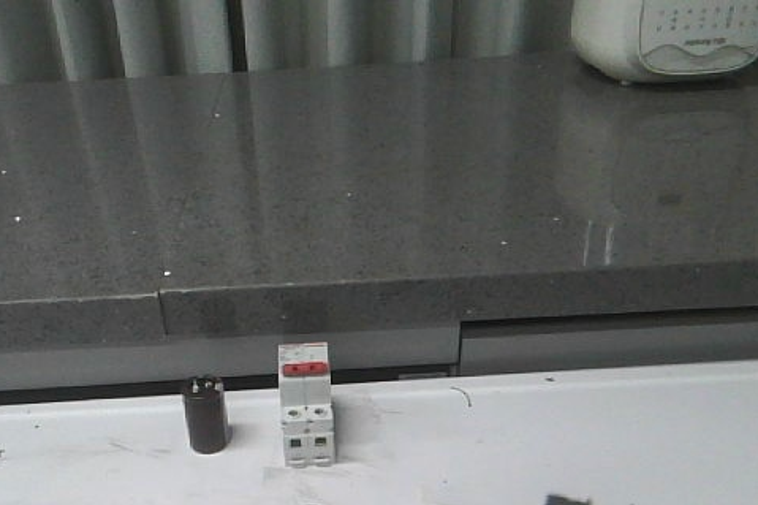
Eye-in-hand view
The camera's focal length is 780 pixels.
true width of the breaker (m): 0.035
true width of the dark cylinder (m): 0.028
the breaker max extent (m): 0.085
